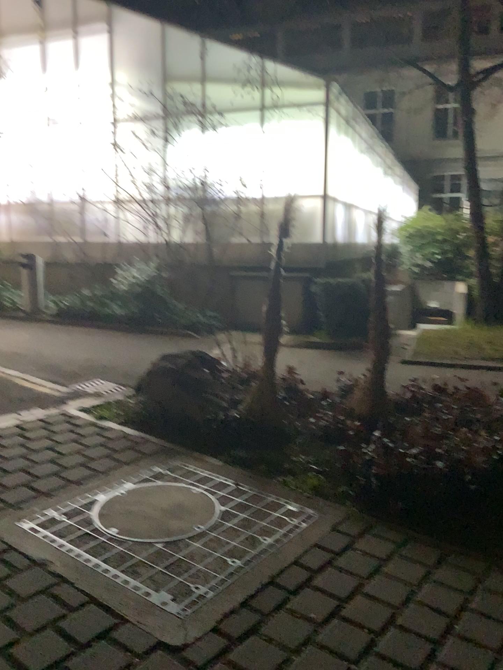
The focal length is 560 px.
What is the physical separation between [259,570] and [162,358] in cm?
240

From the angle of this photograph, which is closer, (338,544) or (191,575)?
(191,575)

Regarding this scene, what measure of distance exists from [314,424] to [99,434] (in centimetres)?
160

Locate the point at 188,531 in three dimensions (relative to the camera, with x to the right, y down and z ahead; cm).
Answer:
(-31, 103, 283)

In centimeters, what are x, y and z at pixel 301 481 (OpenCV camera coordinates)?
(32, 97, 351)

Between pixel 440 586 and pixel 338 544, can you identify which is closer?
pixel 440 586

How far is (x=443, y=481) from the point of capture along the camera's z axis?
3.35m

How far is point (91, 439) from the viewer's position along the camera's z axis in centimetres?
402

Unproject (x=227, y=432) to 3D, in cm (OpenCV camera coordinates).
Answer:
(-17, 78, 418)

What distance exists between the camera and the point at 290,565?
2596 millimetres

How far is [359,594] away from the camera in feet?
7.87

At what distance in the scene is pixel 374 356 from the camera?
436 centimetres

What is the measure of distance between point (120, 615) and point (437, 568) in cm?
145

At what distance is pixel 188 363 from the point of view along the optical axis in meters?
4.53

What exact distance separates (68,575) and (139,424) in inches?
74.2

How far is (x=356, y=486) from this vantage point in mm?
3281

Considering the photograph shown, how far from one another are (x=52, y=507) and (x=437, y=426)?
7.35ft

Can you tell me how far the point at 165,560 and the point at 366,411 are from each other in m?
2.23

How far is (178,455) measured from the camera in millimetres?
3826

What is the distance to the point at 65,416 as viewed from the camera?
4422mm
